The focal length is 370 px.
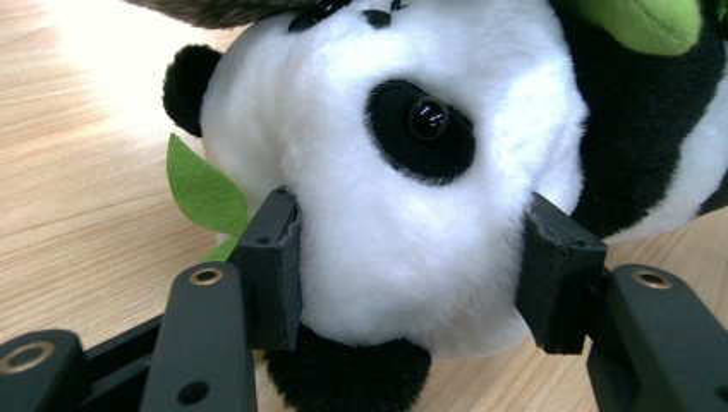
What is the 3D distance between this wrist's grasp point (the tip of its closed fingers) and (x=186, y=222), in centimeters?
9.3

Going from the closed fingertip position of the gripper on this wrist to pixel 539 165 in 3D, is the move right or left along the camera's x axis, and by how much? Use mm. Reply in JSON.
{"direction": "right", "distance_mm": 26}

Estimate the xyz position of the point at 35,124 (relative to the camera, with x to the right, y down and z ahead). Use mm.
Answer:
(-148, -37, 166)

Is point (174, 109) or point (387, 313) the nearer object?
point (387, 313)

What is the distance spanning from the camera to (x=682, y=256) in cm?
20.9

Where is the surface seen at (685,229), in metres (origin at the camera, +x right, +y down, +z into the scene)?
(0.194, 0.014, 0.223)

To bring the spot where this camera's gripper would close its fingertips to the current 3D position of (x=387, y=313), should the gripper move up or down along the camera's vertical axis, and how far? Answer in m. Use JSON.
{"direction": "down", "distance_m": 0.020}

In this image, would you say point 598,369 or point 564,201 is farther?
point 564,201

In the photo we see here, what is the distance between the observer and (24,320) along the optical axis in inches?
4.74

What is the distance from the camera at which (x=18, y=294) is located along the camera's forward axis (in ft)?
0.408

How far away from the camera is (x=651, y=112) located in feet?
0.311

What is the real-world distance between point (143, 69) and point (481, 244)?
20.9 cm

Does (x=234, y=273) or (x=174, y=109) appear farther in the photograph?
(x=174, y=109)

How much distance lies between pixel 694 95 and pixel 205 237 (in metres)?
0.164

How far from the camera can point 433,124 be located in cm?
7.2

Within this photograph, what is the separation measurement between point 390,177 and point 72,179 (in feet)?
0.493

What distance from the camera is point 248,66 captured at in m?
0.088

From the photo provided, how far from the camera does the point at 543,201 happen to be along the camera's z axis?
0.080 m

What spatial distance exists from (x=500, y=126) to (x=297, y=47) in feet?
0.145

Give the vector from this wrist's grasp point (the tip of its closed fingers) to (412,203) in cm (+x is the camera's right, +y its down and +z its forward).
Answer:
(0.0, -0.2, -3.9)

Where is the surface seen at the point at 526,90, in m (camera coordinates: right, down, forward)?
(0.032, -0.023, 0.073)

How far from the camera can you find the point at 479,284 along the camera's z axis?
0.078m

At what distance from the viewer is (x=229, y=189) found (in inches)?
4.02

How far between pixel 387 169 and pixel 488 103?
0.92 inches
